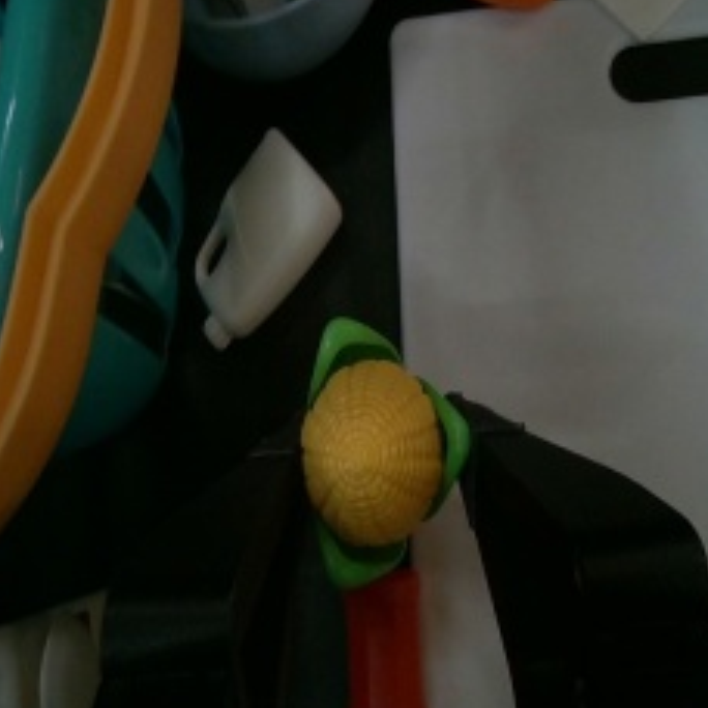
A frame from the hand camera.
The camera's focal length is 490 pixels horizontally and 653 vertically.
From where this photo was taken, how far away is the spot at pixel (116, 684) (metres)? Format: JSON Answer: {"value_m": 0.071}
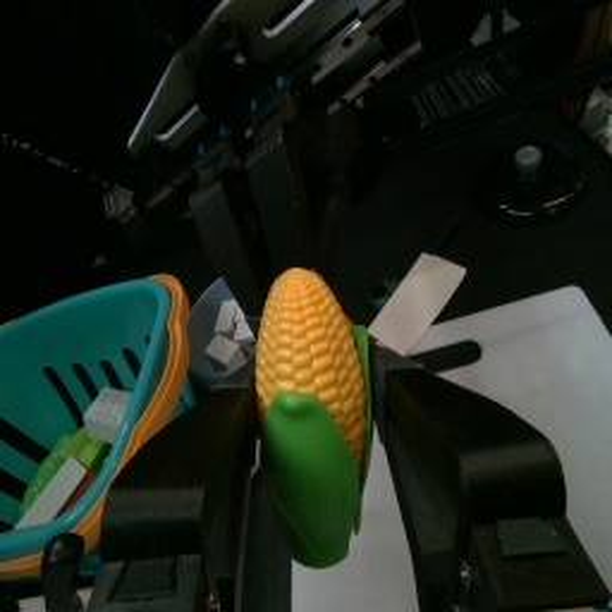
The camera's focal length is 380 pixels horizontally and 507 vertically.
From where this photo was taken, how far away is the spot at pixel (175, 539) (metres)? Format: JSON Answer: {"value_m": 0.070}
